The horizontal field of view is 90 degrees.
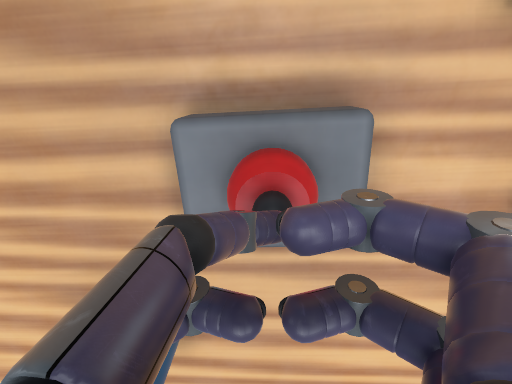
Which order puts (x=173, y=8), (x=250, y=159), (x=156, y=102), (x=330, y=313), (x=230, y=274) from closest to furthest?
(x=330, y=313), (x=250, y=159), (x=173, y=8), (x=156, y=102), (x=230, y=274)

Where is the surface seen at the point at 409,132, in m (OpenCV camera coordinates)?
(0.142, -0.055, 0.239)

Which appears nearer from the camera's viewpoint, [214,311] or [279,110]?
[214,311]

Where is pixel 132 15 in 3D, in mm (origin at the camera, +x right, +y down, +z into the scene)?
(-103, -147, 215)

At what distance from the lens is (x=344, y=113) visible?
0.19 meters

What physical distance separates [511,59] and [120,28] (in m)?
0.33

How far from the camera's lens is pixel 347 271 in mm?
298

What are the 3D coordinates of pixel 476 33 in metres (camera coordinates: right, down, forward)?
(0.179, -0.128, 0.209)

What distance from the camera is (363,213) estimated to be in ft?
0.31

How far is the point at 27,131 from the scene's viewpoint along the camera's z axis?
10.05 inches

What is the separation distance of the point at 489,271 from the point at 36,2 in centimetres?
33.3

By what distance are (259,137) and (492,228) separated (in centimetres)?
14.9

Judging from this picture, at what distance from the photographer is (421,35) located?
0.21 metres

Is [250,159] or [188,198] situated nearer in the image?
[250,159]

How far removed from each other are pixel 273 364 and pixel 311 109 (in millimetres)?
343

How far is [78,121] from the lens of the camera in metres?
0.25

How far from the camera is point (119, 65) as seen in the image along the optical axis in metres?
0.23

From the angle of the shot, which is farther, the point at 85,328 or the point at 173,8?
the point at 173,8

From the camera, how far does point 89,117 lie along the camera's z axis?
24.8 cm

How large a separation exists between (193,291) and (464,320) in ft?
0.21

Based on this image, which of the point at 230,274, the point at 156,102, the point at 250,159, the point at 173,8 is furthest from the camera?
the point at 230,274

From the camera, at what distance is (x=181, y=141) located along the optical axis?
201 millimetres
